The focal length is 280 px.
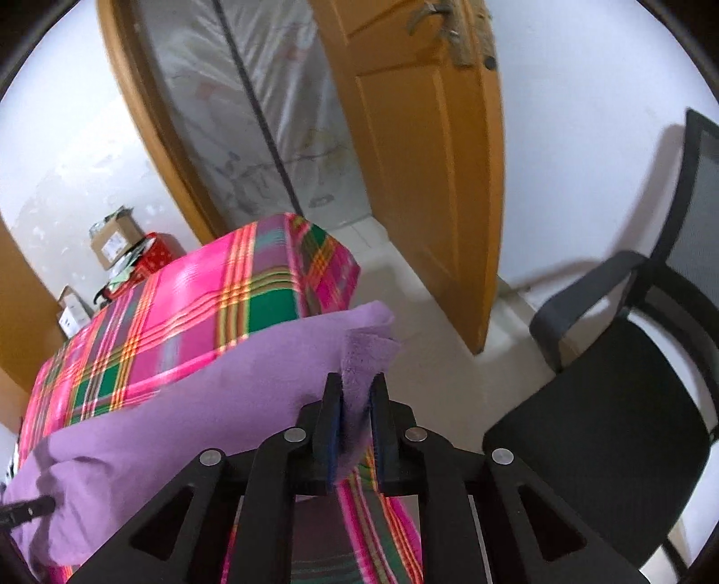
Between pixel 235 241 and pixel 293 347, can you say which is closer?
pixel 293 347

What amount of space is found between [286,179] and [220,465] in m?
1.42

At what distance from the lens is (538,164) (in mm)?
535

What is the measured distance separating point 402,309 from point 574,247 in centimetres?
69.2

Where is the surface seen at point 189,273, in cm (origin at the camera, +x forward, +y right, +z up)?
(25.1, -17.6, 3.7)

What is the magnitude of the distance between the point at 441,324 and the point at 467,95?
2.585 ft

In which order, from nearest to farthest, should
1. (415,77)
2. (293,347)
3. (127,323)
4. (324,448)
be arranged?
1. (324,448)
2. (293,347)
3. (127,323)
4. (415,77)

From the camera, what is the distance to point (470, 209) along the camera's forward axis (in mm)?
565

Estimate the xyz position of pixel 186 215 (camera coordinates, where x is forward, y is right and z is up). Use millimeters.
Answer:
(915, -687, 372)

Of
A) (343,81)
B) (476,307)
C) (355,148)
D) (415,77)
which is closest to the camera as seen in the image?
(415,77)

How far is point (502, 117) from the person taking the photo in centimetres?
33.1

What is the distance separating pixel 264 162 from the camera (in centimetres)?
115.4

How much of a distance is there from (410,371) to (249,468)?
2.946ft

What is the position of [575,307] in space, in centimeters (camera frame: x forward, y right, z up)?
(26.4, 26.5, 0.1)

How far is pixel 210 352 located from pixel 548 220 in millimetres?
806

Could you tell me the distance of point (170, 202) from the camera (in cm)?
85.2

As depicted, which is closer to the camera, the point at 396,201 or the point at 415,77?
the point at 415,77

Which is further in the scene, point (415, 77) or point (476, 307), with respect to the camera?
point (476, 307)

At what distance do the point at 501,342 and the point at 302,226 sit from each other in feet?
2.75

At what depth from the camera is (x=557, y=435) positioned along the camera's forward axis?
1.012 ft

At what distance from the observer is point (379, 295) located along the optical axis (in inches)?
46.78

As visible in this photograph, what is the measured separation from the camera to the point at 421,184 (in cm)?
75.2

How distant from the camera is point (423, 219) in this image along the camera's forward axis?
0.86 meters
